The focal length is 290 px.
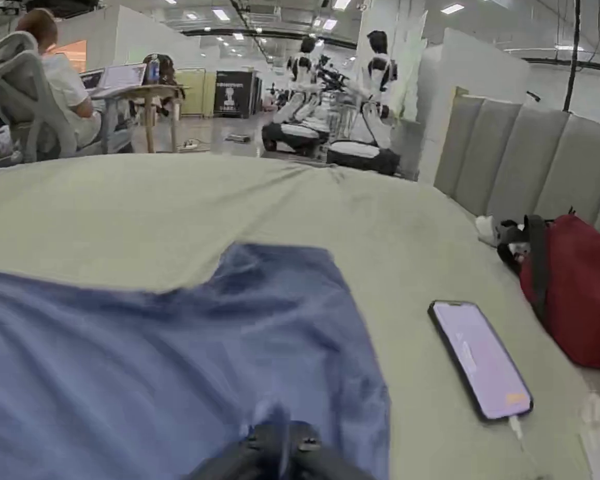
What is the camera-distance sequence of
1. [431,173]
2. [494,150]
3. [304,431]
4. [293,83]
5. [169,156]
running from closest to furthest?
[304,431] < [494,150] < [169,156] < [431,173] < [293,83]

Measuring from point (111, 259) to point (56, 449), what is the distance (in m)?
0.251

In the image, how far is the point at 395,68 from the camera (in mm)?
2488

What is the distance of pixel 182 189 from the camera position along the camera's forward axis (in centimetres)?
58.1

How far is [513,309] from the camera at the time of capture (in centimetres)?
36.5

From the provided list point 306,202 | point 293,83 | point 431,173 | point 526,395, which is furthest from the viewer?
point 293,83

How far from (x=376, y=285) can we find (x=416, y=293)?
5.5 cm

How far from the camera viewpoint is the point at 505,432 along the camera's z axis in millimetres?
183

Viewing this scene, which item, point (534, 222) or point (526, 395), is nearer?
point (526, 395)

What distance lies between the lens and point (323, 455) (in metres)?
0.070

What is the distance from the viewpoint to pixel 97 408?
0.154 meters

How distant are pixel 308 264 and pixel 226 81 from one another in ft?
22.672

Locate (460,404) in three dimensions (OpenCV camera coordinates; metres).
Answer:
(0.149, 0.141, 0.212)

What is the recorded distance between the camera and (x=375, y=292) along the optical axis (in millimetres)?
347

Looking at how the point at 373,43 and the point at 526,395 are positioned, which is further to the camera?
the point at 373,43

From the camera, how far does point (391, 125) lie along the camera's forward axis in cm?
302.3

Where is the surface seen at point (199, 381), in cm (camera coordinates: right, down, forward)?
(-7.5, 10.4, 19.4)

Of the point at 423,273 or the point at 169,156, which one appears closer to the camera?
the point at 423,273

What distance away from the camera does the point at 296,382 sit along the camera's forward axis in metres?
0.209

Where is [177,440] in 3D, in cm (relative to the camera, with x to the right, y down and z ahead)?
(-8.0, 12.8, 14.9)

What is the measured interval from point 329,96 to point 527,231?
3.532m

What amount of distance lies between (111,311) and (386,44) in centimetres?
313.3

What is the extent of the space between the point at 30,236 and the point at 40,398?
1.139ft
